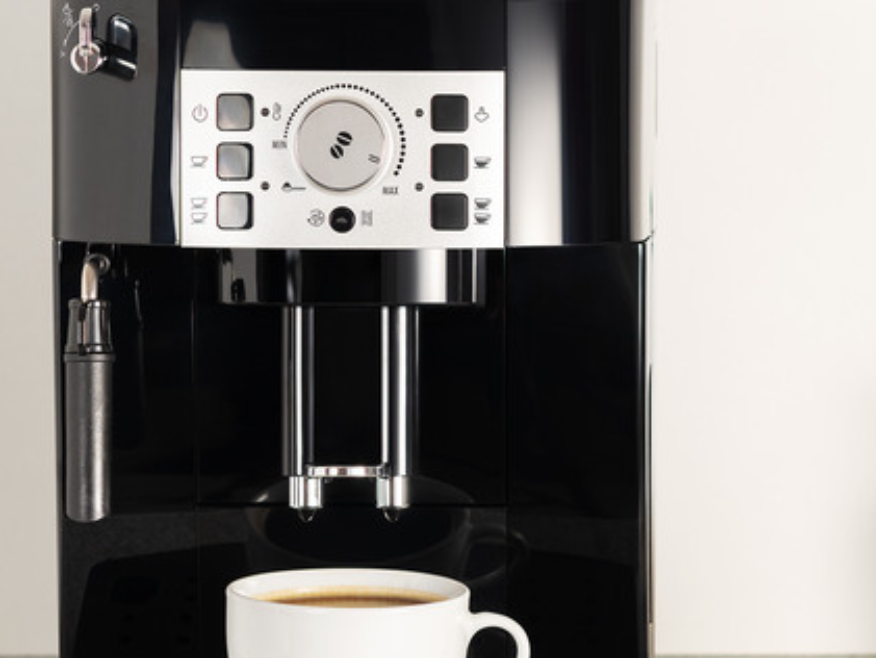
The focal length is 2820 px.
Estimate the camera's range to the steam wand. Approximately 108.6 centimeters.
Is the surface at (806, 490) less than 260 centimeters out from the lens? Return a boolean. True
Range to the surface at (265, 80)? Approximately 107.4 centimeters.
